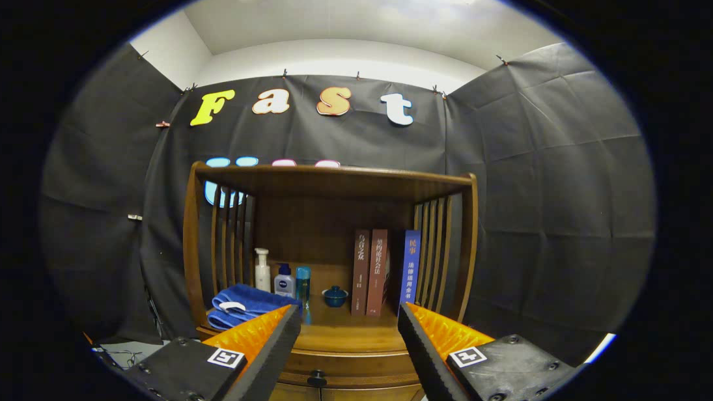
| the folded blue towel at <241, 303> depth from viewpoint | 14.9 inches |
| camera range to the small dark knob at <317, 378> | 10.3 inches |
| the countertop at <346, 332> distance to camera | 15.8 inches |
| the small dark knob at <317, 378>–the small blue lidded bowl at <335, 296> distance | 11.5 inches |
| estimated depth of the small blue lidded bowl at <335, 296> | 21.4 inches |
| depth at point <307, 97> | 52.8 inches |
